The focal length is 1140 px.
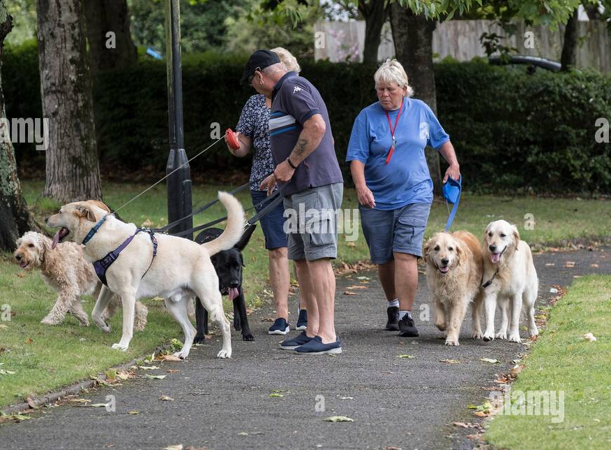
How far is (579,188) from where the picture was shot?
76.9 ft

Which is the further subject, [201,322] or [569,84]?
[569,84]

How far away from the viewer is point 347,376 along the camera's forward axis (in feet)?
27.3

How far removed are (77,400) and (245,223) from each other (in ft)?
7.92

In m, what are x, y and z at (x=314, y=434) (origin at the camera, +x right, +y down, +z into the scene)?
(0.05, 1.23, 6.63)

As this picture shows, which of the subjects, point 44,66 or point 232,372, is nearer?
point 232,372

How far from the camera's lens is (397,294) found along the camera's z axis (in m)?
10.2

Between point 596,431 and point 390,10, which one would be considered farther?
point 390,10

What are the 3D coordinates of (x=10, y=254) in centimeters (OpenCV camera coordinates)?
(-327, 33, 1269)

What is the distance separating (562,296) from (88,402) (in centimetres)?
627

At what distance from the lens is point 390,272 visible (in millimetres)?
10342

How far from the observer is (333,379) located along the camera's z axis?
822 centimetres

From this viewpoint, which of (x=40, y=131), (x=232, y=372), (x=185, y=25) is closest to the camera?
(x=232, y=372)

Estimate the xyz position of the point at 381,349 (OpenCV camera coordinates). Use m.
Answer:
(0.64, 1.03, 9.45)

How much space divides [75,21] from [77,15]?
96 millimetres

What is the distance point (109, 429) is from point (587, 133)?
17.9m

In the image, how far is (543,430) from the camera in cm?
651

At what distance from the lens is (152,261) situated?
894 cm

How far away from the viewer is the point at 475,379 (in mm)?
8309

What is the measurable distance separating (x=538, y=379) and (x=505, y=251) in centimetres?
173

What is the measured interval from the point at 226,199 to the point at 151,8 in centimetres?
3945

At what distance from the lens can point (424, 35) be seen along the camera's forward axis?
68.3ft

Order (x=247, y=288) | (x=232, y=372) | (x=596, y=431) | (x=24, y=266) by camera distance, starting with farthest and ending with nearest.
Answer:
(x=247, y=288)
(x=24, y=266)
(x=232, y=372)
(x=596, y=431)
